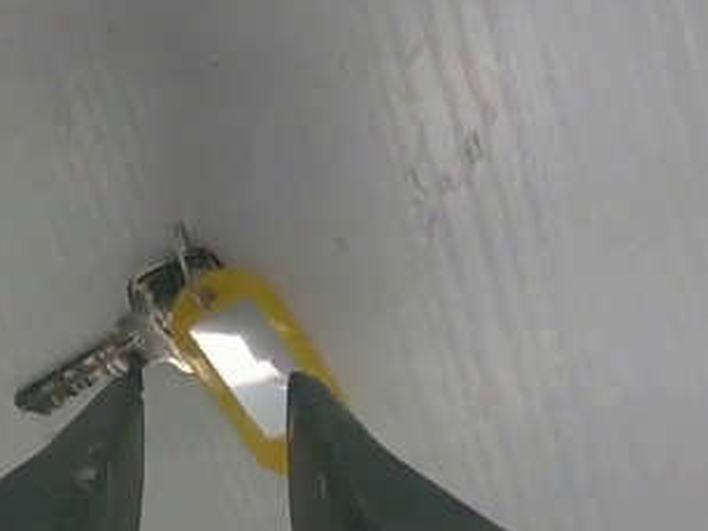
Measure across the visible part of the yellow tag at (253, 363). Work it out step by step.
Real size ~ 2.2 cm
Edge pixels: (214, 392), (301, 330)
Size in the image = sqrt((301 - 214)**2 + (392 - 330)**2) = 107 px
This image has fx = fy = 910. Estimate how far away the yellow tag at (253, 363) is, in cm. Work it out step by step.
Distance from the camera = focal length * real size / size in the image = 910 * 2.2 / 107 = 18.7 cm
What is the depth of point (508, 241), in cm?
17.2
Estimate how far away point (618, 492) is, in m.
0.186
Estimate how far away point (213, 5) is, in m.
0.163
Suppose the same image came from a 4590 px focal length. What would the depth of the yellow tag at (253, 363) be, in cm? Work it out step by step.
Distance from the camera = focal length * real size / size in the image = 4590 * 2.2 / 107 = 94.4 cm
